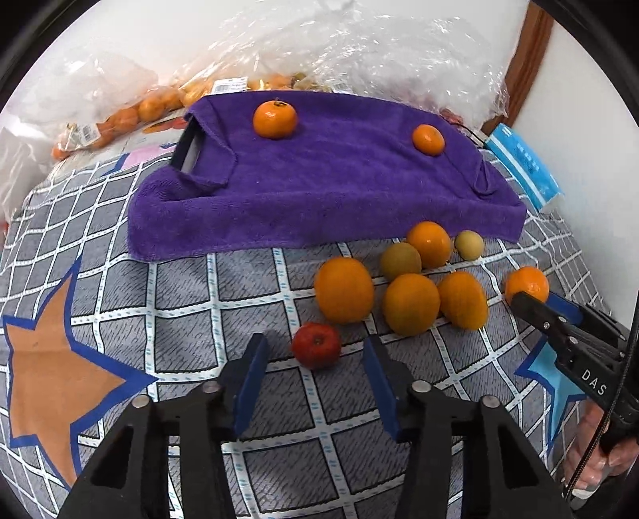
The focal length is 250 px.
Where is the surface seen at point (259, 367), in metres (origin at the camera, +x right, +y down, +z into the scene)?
(-0.023, 0.038, 0.097)

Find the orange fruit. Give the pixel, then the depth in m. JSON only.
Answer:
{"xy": [344, 289], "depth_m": 0.120}

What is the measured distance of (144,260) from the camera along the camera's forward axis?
0.13 metres

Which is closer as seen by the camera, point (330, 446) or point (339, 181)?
point (330, 446)

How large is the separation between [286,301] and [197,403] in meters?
0.08

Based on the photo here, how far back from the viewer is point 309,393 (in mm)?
112

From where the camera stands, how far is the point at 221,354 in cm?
11.4

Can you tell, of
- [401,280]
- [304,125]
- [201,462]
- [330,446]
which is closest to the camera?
[201,462]

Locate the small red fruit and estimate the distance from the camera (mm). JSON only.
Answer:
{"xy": [316, 345], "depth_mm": 110}

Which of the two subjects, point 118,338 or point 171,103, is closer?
point 118,338

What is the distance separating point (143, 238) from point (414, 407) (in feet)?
0.53

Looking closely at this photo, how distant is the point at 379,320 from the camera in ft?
0.46

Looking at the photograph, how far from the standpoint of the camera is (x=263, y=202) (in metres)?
0.13

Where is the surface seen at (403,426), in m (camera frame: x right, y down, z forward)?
(0.027, 0.045, 0.062)

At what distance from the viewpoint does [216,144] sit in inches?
7.45

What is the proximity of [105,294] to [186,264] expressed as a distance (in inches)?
2.40

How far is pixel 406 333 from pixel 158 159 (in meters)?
0.26

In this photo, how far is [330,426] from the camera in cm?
10.3

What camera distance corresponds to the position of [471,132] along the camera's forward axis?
0.32m
